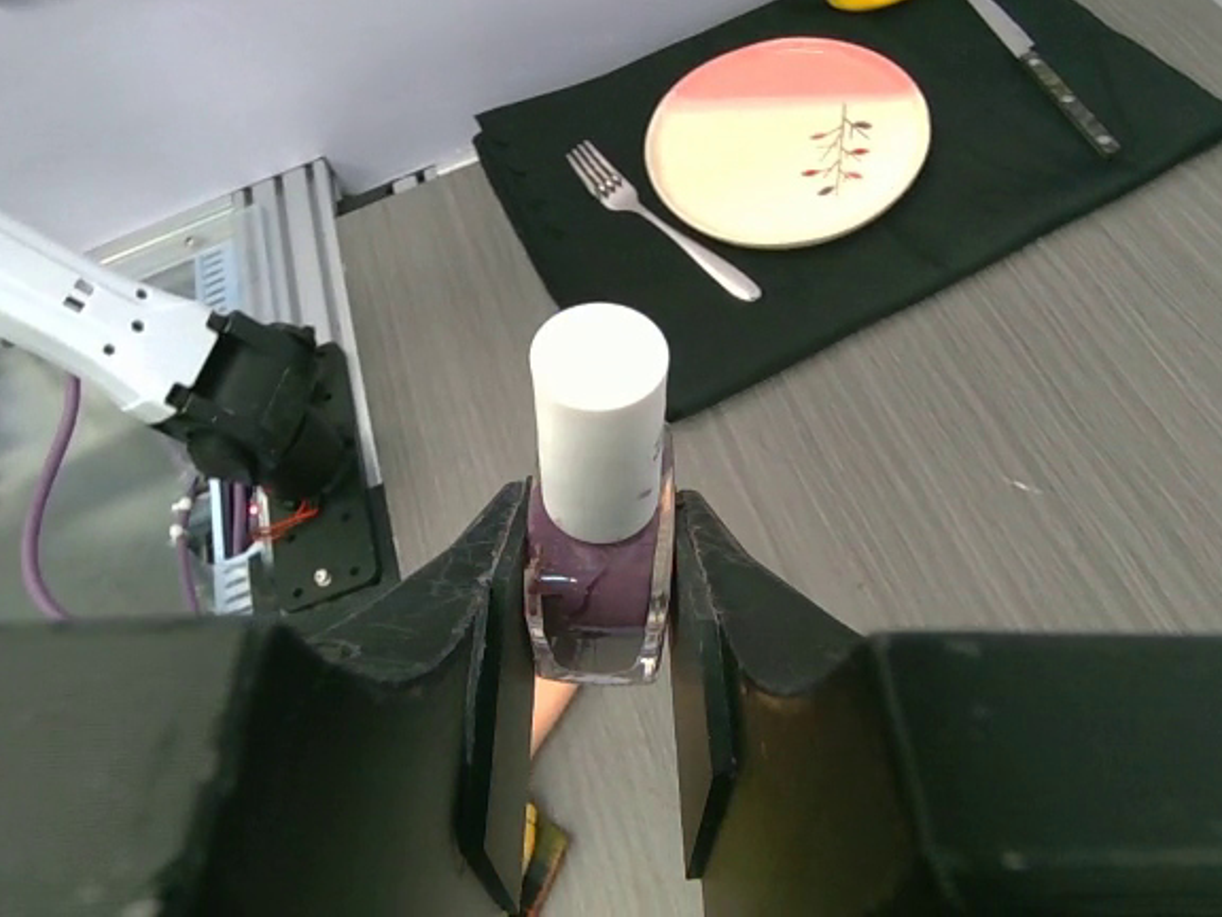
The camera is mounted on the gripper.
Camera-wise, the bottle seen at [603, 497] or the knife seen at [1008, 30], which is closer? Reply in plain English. Of the knife seen at [1008, 30] and the bottle seen at [603, 497], the one nearer the lens is the bottle.
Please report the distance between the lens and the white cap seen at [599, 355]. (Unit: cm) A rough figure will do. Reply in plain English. The range from the camera to the white cap seen at [599, 355] is 10 cm.
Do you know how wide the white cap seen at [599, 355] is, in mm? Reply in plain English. For the white cap seen at [599, 355], the width is 15 mm.
